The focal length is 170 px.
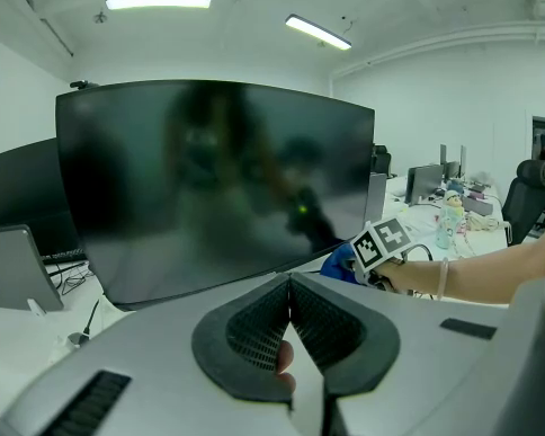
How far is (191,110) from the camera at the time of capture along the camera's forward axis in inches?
7.55

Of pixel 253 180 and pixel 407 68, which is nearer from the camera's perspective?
pixel 253 180

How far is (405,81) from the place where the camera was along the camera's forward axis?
69.10 inches

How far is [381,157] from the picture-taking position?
2.419 meters

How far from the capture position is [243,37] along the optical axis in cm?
196.9

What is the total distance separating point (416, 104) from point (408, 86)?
352 millimetres

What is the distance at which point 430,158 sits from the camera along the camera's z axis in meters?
1.913

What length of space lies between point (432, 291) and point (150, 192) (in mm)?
452

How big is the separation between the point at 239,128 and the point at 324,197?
218 mm

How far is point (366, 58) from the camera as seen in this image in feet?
6.528

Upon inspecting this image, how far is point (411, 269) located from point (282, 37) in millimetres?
3692

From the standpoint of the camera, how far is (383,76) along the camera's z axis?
2.022 m

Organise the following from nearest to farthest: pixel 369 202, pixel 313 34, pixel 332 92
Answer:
pixel 369 202, pixel 313 34, pixel 332 92

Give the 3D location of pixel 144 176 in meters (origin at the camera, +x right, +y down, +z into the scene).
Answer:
(-0.174, -0.051, 0.198)

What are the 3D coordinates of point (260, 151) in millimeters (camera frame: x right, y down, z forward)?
(-20, -104, 253)

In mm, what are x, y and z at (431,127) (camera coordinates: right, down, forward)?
(2448, -1309, 1734)

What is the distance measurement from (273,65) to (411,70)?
98.63 inches

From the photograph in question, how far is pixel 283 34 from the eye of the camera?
1.910m

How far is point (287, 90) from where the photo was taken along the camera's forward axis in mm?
234

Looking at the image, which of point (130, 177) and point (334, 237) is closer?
point (130, 177)

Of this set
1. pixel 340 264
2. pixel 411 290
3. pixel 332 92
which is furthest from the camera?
pixel 332 92

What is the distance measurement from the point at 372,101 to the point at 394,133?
774mm

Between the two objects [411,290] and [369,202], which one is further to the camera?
[369,202]
